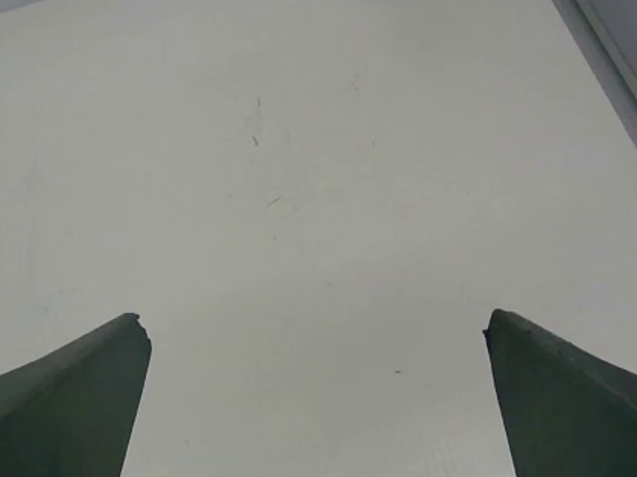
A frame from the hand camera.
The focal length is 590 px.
lens-to-surface at column 157, row 252 distance (inches): 19
distance from camera to the surface at column 312, row 366 (inches): 16
true distance the surface at column 157, row 252 to the surface at column 440, row 394 (inches): 10
extra camera distance the surface at column 520, row 46 compared to the surface at column 440, row 394 (inches): 5
